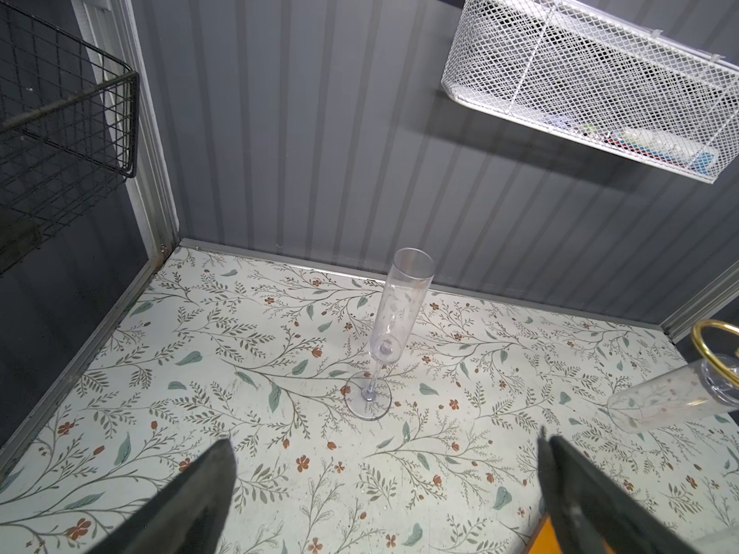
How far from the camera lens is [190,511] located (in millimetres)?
77

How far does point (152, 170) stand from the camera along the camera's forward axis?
21.11 inches

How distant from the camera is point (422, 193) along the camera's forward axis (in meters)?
0.565

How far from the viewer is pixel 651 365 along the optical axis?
24.86 inches

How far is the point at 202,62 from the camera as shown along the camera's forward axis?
45.1cm

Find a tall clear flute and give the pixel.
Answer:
(400, 306)

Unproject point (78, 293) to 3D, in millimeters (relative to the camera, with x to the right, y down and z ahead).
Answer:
(-401, 22, 455)

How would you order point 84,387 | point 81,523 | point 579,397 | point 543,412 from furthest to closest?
point 579,397 → point 543,412 → point 84,387 → point 81,523

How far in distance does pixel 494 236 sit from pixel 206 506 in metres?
0.627

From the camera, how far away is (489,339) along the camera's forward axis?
592mm

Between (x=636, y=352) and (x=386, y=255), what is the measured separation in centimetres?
58.6

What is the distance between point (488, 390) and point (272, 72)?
56.9 centimetres

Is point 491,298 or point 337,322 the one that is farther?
point 491,298

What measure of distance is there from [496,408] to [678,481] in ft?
0.996

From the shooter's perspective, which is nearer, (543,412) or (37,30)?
(37,30)

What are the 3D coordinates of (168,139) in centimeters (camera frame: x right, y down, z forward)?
(-32.1, -20.7, 52.2)

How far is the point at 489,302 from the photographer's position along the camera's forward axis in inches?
26.29

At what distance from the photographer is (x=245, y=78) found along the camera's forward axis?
1.514 feet
